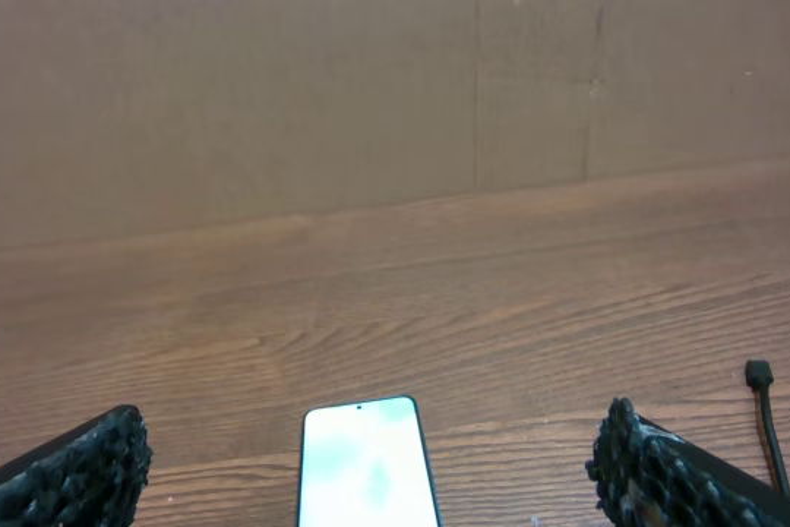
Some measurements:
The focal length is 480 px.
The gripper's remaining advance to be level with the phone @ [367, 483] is 11.6 cm.
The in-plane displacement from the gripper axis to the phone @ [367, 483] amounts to 0.6 cm to the left and 15.8 cm down.
